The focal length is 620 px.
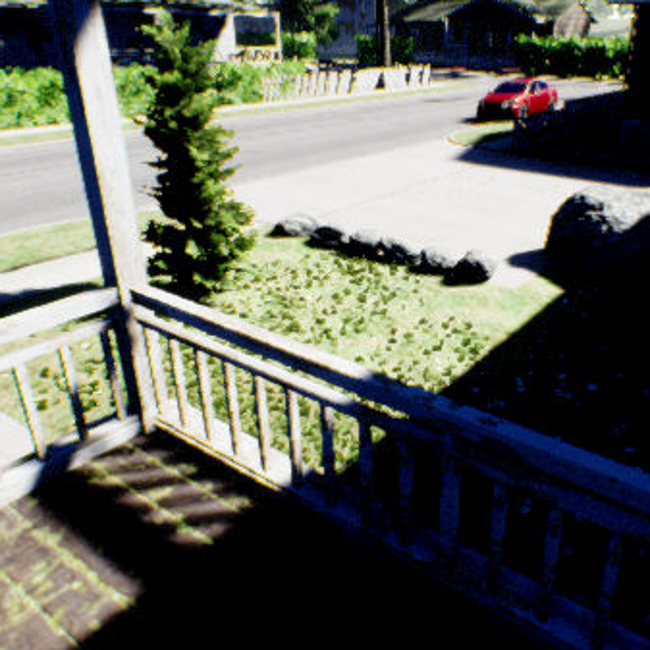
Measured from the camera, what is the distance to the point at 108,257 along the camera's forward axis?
412cm

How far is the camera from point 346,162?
17693 mm

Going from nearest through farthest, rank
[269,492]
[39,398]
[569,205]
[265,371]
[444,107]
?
[265,371] < [269,492] < [39,398] < [569,205] < [444,107]

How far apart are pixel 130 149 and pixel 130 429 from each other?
17581 millimetres

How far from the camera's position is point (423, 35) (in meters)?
69.8

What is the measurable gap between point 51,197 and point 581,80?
4366 centimetres

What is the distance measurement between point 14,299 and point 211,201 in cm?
308

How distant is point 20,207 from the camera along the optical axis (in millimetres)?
14195

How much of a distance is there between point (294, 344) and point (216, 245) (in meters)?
5.44

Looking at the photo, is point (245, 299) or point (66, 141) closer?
point (245, 299)

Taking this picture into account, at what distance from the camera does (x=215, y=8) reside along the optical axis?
1692 inches

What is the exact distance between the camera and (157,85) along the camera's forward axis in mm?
8033

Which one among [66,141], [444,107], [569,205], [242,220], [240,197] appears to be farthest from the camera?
[444,107]

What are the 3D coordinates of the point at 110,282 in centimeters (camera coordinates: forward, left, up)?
(422, 132, 28)

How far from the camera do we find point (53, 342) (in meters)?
4.01

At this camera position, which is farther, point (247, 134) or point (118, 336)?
point (247, 134)

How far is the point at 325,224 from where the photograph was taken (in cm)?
1138

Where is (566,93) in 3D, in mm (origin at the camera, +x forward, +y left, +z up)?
(36422, -15276, 14667)

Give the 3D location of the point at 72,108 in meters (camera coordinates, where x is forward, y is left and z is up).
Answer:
(3.78, 1.41, 1.25)

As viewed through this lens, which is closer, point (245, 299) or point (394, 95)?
point (245, 299)

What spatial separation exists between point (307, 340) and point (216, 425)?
3.44 metres

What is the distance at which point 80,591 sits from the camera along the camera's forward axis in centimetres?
342

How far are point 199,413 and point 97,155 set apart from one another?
6.15ft
